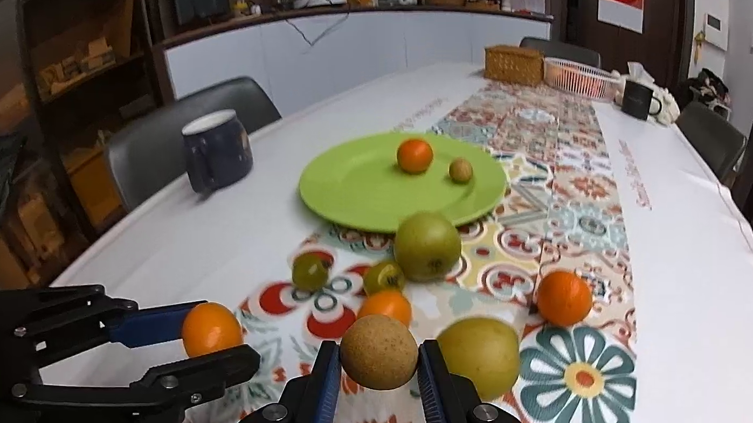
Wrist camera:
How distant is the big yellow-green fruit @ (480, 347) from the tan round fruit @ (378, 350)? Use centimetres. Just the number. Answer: 6.9
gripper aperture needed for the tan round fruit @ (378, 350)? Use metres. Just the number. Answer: 0.027
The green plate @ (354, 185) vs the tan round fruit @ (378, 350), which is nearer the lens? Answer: tan round fruit
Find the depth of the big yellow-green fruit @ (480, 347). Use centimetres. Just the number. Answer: 15.4
